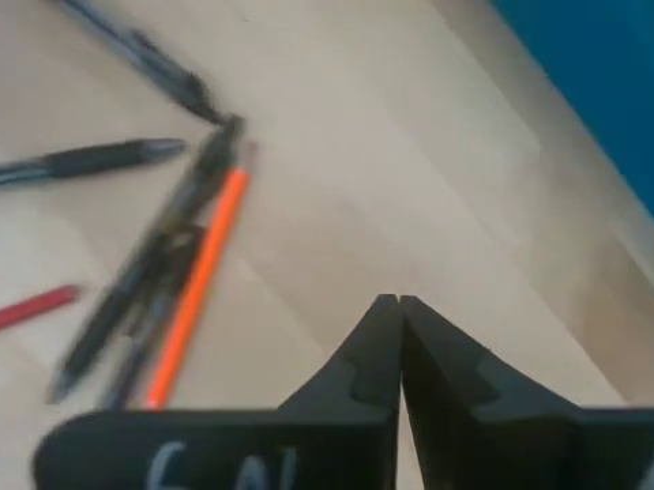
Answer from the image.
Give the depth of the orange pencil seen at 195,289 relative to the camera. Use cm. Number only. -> 19.7
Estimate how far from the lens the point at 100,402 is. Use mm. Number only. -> 203
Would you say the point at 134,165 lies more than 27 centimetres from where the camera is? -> Nope.
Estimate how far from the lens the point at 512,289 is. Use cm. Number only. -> 20.3
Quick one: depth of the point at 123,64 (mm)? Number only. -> 200
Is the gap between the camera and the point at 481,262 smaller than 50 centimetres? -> Yep.
